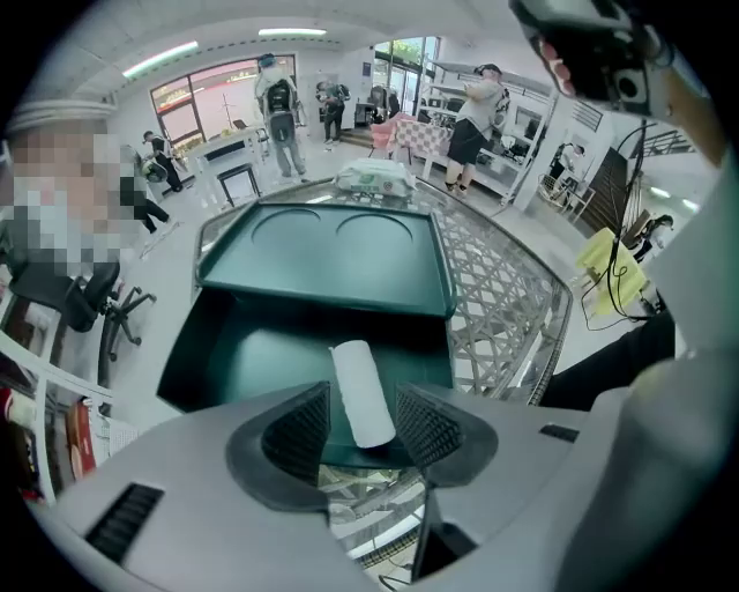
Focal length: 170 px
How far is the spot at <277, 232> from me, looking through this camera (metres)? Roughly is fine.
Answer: Its depth is about 0.18 m.
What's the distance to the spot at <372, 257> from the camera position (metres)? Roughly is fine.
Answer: Maybe 0.16 m.
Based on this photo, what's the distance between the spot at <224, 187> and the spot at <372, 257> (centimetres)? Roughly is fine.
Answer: About 215 cm, straight-line.
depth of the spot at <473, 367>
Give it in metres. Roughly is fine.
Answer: I'd estimate 0.18 m.
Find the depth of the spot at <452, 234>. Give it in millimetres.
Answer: Somewhere near 325 mm.
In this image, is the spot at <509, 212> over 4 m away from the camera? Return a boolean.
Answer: false
